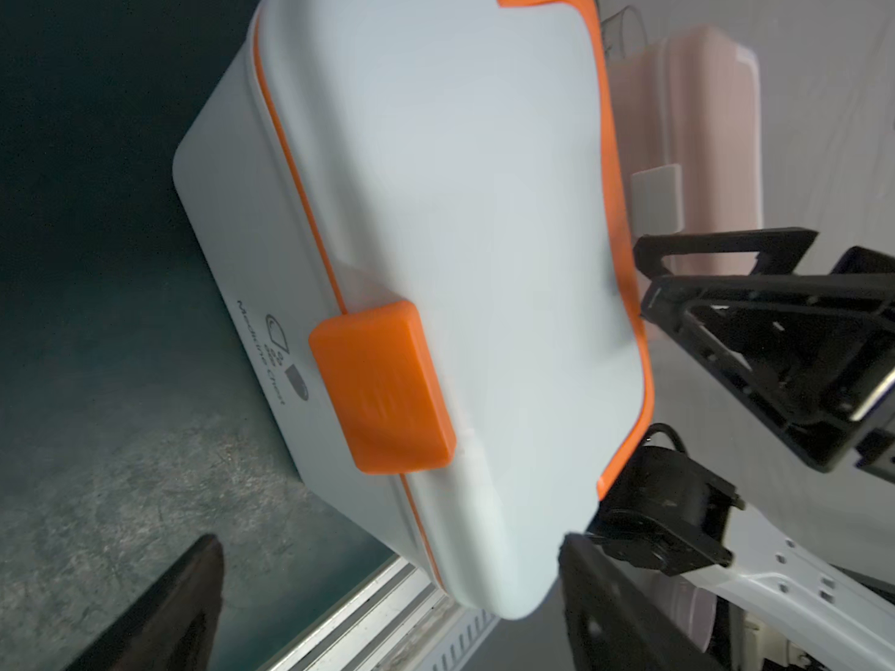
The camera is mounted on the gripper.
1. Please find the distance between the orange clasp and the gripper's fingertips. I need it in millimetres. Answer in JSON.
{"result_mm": 46}
